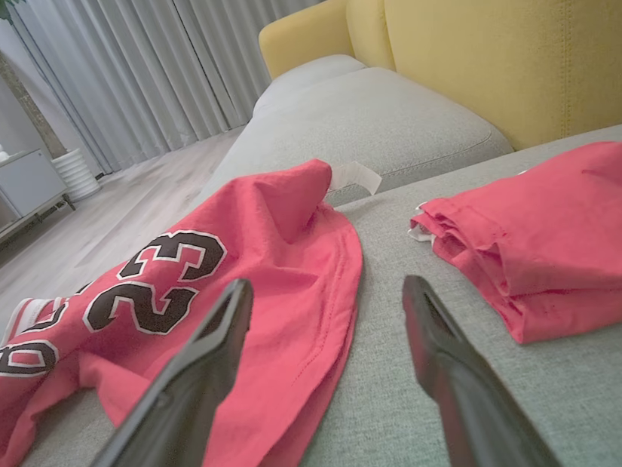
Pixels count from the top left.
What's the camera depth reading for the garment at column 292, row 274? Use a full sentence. The depth at the garment at column 292, row 274 is 25.8 cm.
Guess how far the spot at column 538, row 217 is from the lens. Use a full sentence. The estimated depth of the spot at column 538, row 217 from the camera is 18.7 cm.
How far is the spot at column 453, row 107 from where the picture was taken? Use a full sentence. The camera is separated from the spot at column 453, row 107 by 65.5 cm.
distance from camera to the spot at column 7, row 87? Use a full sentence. The depth at the spot at column 7, row 87 is 294.6 cm.
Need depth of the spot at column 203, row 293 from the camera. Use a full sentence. The spot at column 203, row 293 is at a depth of 28.7 cm.
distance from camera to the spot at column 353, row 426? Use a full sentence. The spot at column 353, row 426 lies at roughly 16.0 cm from the camera.
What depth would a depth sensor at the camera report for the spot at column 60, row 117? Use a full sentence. The camera sees the spot at column 60, row 117 at a depth of 343.6 cm.
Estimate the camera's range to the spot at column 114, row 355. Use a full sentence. Looking through the camera, the spot at column 114, row 355 is about 25.5 cm away.
